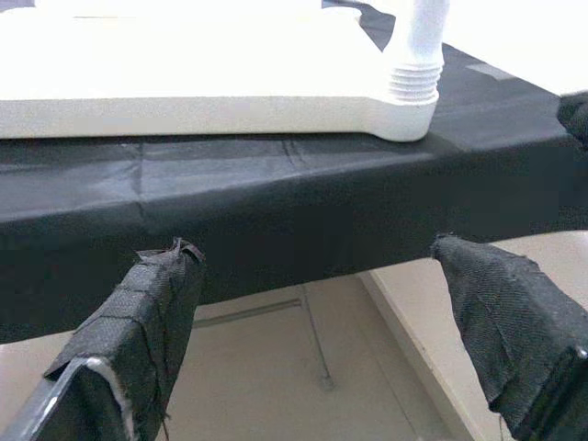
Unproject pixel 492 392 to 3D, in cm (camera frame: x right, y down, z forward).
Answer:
(4.1, 3.6, 7.6)

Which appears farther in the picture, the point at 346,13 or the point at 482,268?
the point at 346,13

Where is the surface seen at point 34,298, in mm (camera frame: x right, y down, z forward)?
(-185, 55, 262)

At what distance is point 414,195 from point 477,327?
21.5 cm

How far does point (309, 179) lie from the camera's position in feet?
0.865

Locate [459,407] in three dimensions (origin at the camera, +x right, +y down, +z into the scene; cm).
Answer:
(34.1, 39.0, 76.6)

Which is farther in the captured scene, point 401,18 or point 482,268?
point 401,18

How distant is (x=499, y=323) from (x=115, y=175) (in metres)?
0.260

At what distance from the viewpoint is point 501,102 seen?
35.9 cm

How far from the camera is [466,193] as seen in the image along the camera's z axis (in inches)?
11.74

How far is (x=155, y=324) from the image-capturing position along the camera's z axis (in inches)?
2.82

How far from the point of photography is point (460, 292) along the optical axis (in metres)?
0.091

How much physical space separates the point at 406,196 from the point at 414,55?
4.05 inches

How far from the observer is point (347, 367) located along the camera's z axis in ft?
2.863

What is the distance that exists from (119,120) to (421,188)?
0.248 meters

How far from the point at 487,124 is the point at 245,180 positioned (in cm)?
21.9

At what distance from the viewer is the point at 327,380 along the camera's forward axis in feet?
2.788

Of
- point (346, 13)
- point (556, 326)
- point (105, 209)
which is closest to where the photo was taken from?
point (556, 326)

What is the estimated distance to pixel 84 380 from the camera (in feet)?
0.190

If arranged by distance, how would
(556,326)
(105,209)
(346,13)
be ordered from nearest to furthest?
1. (556,326)
2. (105,209)
3. (346,13)

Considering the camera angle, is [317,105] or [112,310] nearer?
[112,310]

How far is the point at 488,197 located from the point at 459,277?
9.67 inches

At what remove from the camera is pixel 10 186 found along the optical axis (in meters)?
0.256
